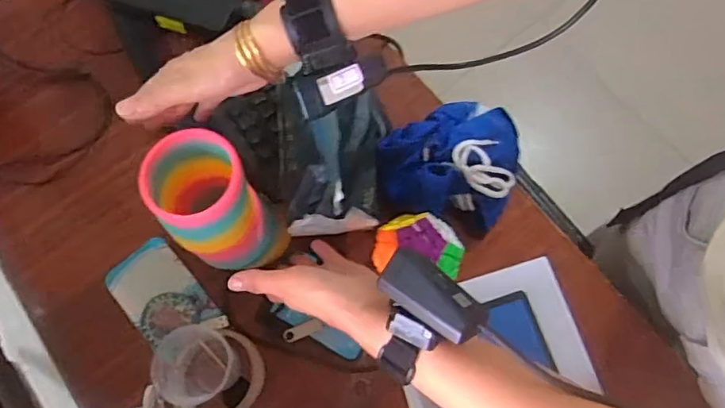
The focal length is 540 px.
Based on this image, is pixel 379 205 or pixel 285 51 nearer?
pixel 285 51

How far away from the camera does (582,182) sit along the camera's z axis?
1839 mm

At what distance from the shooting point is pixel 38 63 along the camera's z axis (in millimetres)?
652

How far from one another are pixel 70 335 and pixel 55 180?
0.176 meters

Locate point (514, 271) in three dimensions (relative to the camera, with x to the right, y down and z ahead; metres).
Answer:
(0.157, 0.070, 0.561)

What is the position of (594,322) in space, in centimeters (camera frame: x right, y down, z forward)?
(23.1, 11.8, 54.0)

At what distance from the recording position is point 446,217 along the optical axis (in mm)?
588

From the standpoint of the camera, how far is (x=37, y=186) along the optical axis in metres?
0.612

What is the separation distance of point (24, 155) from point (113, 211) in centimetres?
12.1

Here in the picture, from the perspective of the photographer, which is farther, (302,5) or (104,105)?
(104,105)

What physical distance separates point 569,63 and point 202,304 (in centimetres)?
139.9

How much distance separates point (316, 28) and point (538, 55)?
4.509 ft

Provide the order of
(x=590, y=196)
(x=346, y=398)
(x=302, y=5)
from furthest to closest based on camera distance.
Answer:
1. (x=590, y=196)
2. (x=346, y=398)
3. (x=302, y=5)

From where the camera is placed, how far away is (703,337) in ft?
1.499

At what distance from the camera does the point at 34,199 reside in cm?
61.0

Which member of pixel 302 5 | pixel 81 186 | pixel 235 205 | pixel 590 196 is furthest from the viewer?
pixel 590 196

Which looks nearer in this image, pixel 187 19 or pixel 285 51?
pixel 285 51

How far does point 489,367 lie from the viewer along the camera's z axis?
348 millimetres

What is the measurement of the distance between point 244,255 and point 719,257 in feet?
1.363

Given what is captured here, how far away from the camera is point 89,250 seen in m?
0.605

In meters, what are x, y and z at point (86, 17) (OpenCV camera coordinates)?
(-0.331, -0.223, 0.651)

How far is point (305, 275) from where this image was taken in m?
0.406

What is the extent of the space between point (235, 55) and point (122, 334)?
360mm
